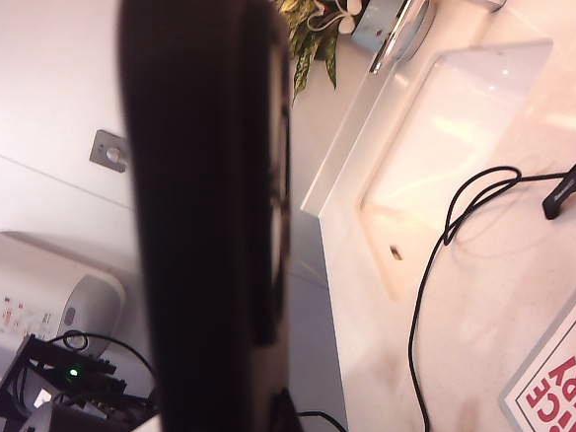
the red-lettered sticker at <570, 415> lateral position vs fingertips (inches): right: 5.4
forward reach from the fingertips to the red-lettered sticker at <570, 415> (inches): 3.1
